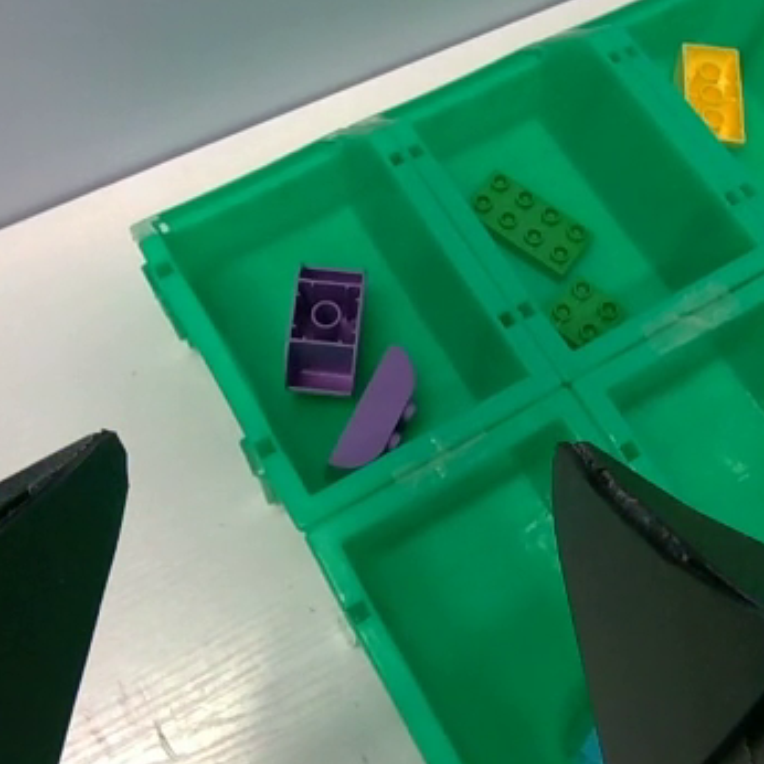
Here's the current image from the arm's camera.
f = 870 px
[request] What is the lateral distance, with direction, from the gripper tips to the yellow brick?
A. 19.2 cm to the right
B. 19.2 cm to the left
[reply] A. 19.2 cm to the right
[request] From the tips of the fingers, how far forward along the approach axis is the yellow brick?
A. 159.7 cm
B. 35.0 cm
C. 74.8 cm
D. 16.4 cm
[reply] B. 35.0 cm
